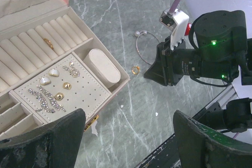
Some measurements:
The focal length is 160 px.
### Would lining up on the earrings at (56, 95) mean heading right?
No

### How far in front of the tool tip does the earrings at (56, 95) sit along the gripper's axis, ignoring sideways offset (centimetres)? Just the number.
6.5

